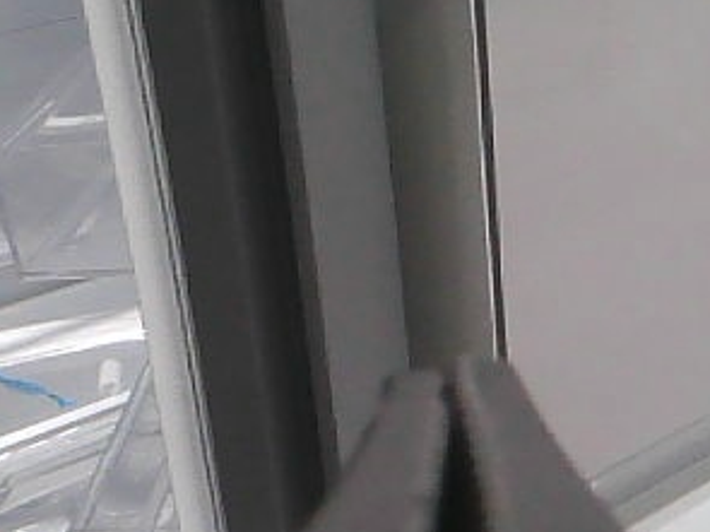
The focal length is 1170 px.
range to the surface at [578, 290]:
135 cm
the surface at [559, 176] distance from viewpoint:
128 cm
measured depth of the surface at [463, 184]:
124 cm
closer one (the surface at [446, 525], the surface at [670, 145]):
the surface at [446, 525]
the surface at [631, 37] z distance from camera:
128 cm
Euclidean distance the surface at [670, 145] to the surface at [578, 290]:
21 cm
the surface at [605, 388] depth from viewpoint:
142 cm
